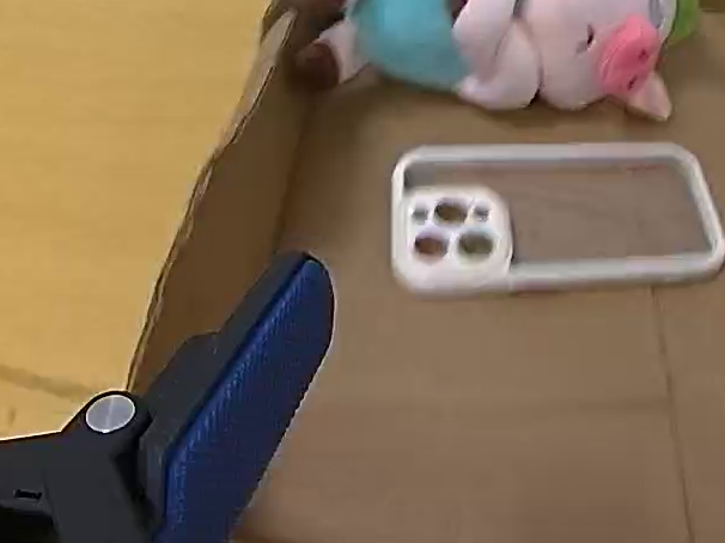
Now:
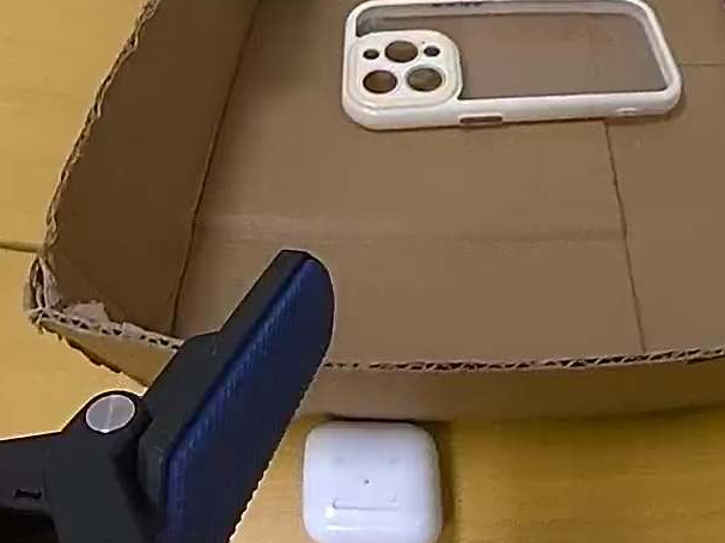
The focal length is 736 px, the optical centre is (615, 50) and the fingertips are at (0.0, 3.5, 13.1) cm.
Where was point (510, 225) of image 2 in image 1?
[561, 399]
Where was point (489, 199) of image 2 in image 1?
[541, 371]
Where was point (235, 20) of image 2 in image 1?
[278, 161]
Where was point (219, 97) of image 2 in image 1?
[266, 246]
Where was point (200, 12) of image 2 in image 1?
[246, 175]
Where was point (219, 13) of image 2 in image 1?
[263, 158]
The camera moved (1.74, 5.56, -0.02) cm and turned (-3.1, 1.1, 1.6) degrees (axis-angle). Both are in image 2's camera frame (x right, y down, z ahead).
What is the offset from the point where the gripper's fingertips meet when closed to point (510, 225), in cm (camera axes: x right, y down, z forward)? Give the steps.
Same point in image 1: (561, 399)
Lens distortion: too large to triangulate
Estimated depth ≈ 27.3 cm
Right of the camera ≈ -4.0 cm
Down from the camera ≈ 6.7 cm
Offset = (right, down, depth) - fingertips = (-4.0, 6.7, 27.3) - (0.0, 3.5, 13.1) = (-4.0, 3.2, 14.2) cm
If I closed now, would that point be between the fingertips? no
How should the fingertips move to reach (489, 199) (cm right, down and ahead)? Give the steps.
Same point in image 1: (541, 371)
Lens distortion: too large to triangulate
Estimated depth ≈ 28.0 cm
Right of the camera ≈ -4.9 cm
Down from the camera ≈ 5.8 cm
Offset = (right, down, depth) - fingertips = (-4.9, 5.8, 28.0) - (0.0, 3.5, 13.1) = (-4.9, 2.3, 14.9) cm
If I closed now, would that point be between the fingertips? no
